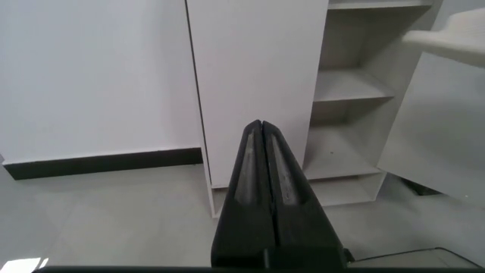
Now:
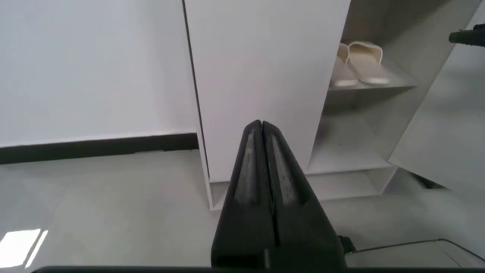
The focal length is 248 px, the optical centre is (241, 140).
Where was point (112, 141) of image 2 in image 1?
[121, 156]
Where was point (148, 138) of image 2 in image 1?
[154, 153]
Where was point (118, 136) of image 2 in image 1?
[127, 151]
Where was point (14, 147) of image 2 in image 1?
[31, 163]
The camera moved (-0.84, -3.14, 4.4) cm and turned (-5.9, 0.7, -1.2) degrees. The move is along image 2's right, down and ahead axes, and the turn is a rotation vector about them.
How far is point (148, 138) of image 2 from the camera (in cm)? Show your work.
Match in image 1: (154, 153)
Lens distortion: small
Without the rotation = (154, 153) rotated by (5.9, -0.7, 1.2) degrees = (151, 126)
Disparity in y = 126 - 138 = -12 px
Pixels from centre = 126 - 140 = -14 px
Depth = (focal length * move down - pixels from centre * move ahead) / disparity = (248 * (-3.14) - (-14) * 4.4) / (-12) = (-778.72 - (-61.6)) / (-12) = -717.12 / (-12) = 59.8 cm
